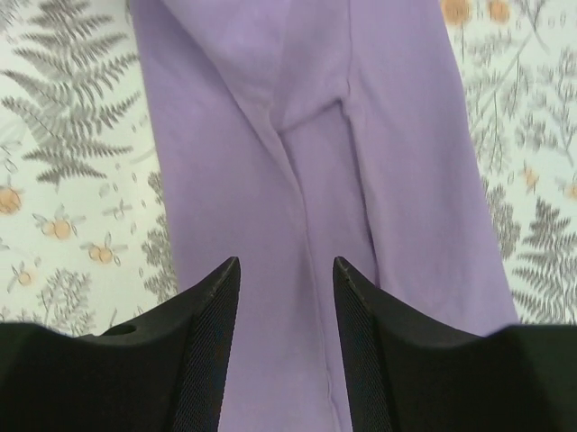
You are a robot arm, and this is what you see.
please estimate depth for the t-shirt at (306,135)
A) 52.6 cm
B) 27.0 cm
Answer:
B)
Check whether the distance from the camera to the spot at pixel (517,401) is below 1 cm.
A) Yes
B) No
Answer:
B)
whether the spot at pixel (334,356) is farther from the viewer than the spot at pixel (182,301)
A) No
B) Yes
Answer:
B)
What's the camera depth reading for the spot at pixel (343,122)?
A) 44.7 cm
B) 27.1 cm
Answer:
B)
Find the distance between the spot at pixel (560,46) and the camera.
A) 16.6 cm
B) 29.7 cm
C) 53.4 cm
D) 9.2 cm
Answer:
B)
